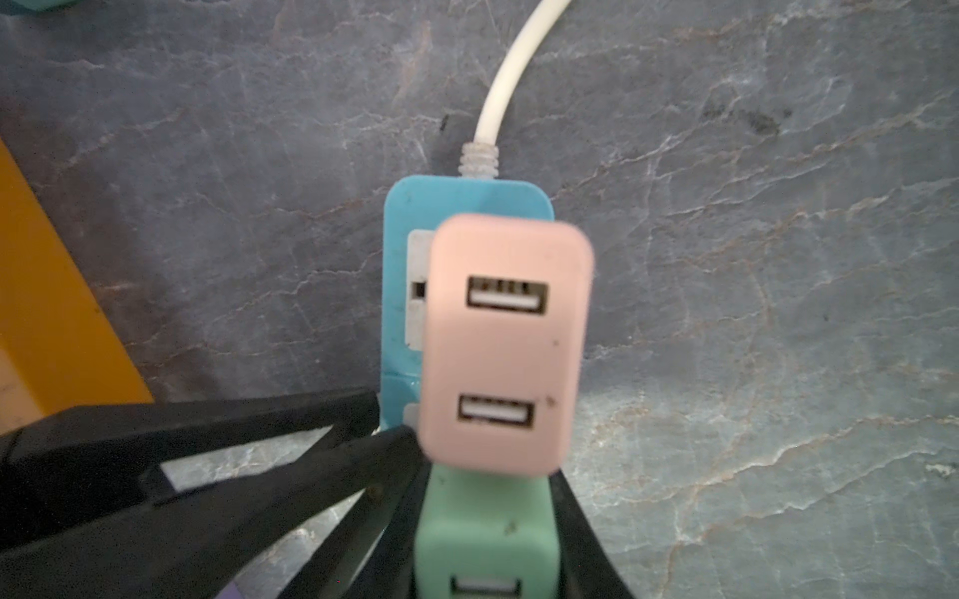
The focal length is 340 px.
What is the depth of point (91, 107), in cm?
13.0
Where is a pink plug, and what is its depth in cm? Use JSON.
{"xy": [506, 342], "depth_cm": 5.2}
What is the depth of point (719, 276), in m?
0.122
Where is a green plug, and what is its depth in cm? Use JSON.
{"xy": [487, 539], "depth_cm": 5.7}
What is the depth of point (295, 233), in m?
0.131
